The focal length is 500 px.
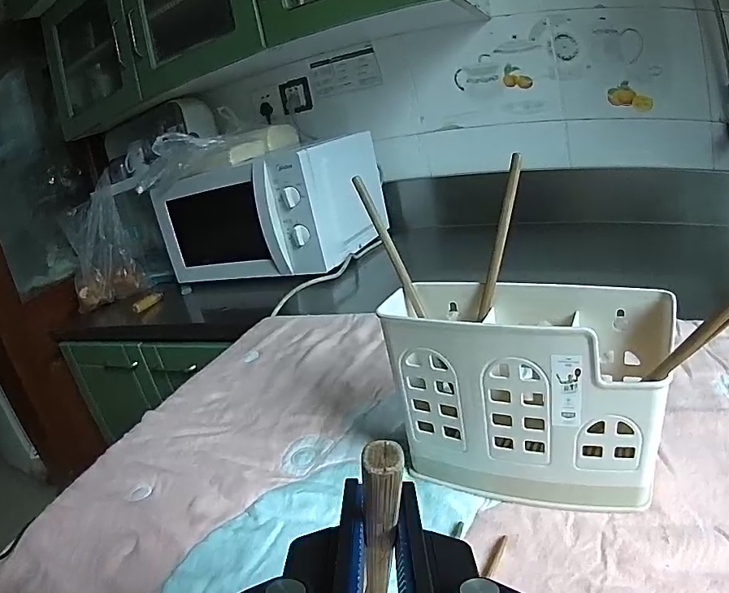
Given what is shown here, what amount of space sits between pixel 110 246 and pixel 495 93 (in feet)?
3.327

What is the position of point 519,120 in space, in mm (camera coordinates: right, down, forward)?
(337, -398, 1029)

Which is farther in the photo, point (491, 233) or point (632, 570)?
point (491, 233)

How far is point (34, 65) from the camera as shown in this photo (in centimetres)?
114.7

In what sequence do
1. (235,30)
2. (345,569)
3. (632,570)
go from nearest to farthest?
(345,569) < (632,570) < (235,30)

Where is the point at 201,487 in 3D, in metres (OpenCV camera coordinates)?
(-0.150, 0.170, 0.416)

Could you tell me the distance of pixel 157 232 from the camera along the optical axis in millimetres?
1233

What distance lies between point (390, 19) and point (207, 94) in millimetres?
672

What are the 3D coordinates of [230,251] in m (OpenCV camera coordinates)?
(-0.284, -0.100, 1.042)

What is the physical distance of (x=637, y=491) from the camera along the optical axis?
0.941 feet

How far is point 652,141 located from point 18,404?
1782mm

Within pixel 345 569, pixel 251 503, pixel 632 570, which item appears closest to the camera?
pixel 345 569

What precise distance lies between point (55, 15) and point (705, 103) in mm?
1587

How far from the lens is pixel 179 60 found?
0.946 metres

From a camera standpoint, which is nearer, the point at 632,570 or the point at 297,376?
the point at 632,570

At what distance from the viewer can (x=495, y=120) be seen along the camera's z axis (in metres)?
1.052

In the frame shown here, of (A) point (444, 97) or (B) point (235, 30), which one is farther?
(A) point (444, 97)

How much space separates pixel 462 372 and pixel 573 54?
91.6 cm

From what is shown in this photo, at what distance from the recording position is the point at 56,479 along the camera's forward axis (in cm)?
135.6

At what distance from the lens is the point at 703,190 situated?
2.896ft

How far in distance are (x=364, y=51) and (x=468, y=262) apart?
595 mm

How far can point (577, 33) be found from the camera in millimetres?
894

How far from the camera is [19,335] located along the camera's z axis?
109.7 cm
